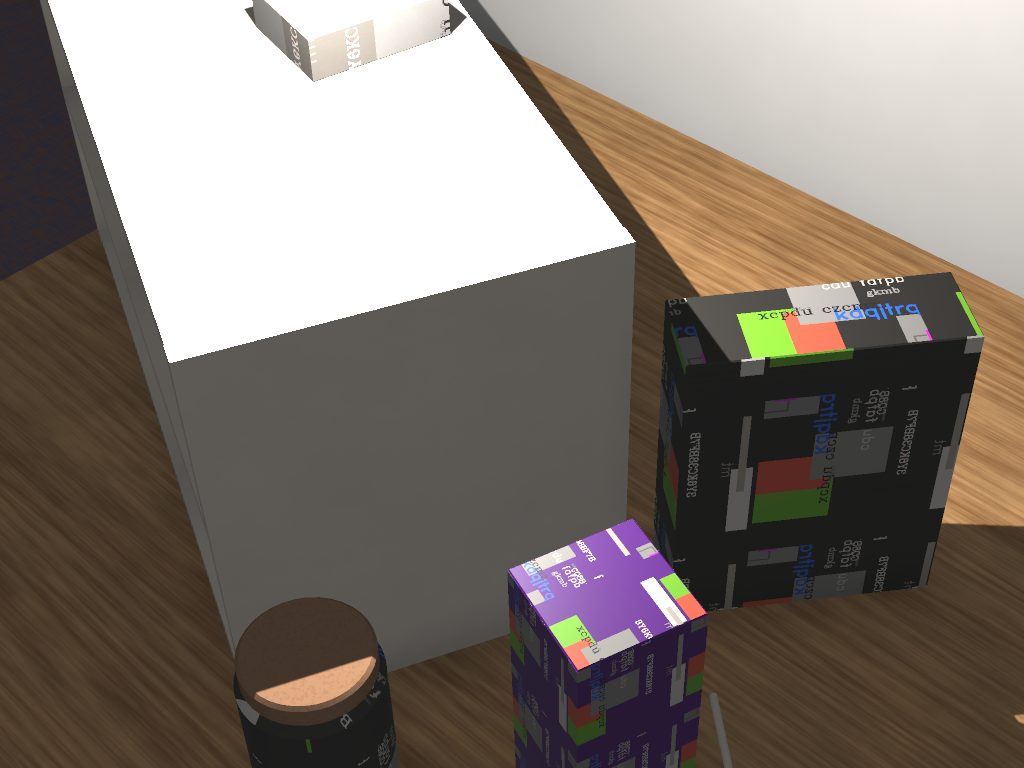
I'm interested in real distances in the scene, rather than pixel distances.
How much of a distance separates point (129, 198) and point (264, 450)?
15.8 cm

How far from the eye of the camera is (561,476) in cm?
89.7

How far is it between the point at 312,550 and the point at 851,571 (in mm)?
335

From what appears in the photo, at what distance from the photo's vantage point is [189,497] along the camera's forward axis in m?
1.046

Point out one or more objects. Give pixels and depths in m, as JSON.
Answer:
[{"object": "jar", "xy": [314, 689], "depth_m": 0.766}]

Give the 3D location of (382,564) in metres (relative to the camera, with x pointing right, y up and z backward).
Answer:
(-0.072, -0.101, -0.889)

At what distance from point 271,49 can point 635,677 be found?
0.449 metres

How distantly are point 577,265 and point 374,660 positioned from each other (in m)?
0.220

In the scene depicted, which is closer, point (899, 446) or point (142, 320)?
point (899, 446)

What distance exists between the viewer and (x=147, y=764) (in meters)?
0.910

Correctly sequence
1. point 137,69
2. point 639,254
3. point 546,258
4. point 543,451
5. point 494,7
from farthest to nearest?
point 494,7 > point 639,254 > point 137,69 > point 543,451 > point 546,258

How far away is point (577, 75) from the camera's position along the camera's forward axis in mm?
1425

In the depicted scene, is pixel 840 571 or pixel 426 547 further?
pixel 840 571

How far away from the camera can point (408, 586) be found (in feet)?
2.984

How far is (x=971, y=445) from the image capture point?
1081mm

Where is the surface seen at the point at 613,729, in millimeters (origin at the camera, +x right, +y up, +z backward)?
(48, -162, -746)

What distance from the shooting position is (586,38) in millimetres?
1391

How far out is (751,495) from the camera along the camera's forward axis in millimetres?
913
